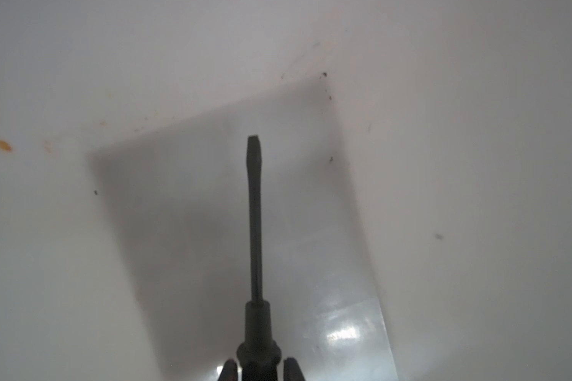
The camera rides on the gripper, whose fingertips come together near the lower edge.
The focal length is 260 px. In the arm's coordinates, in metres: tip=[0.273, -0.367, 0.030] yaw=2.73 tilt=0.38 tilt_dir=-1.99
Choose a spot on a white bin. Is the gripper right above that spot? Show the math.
White bin: pixel (16, 234)
Spot straight below the gripper: (258, 373)
Offset right in the picture ≈ -0.094 m
Offset up in the picture ≈ 0.047 m
Picture right, in the arm's axes = (cos(yaw), sin(yaw)) = (cos(2.73), sin(2.73)) = (-0.916, 0.400)
Picture up, in the arm's axes = (-sin(yaw), cos(yaw)) = (-0.400, -0.916)
Move = offset right · picture right + offset up · picture up = -0.094 · (-0.916, 0.400) + 0.047 · (-0.400, -0.916) = (0.067, -0.081) m
New position = tip + move = (0.273, -0.367) + (0.067, -0.081) = (0.340, -0.448) m
Distance to move = √(0.067² + (-0.081)²) = 0.105 m
Lined up (within 0.02 m)? 0.105 ≥ 0.02, so no
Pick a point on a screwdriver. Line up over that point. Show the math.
Screwdriver: pixel (255, 226)
Spot straight below the gripper: (258, 373)
Offset right in the picture ≈ -0.001 m
Offset up in the picture ≈ 0.051 m
Picture right, in the arm's axes = (cos(yaw), sin(yaw)) = (cos(2.73), sin(2.73)) = (-0.916, 0.400)
Picture up, in the arm's axes = (-sin(yaw), cos(yaw)) = (-0.400, -0.916)
Move = offset right · picture right + offset up · picture up = -0.001 · (-0.916, 0.400) + 0.051 · (-0.400, -0.916) = (-0.019, -0.047) m
New position = tip + move = (0.273, -0.367) + (-0.019, -0.047) = (0.254, -0.414) m
Distance to move = √((-0.019)² + (-0.047)²) = 0.051 m
Lined up already (within 0.02 m)? 0.051 ≥ 0.02, so no
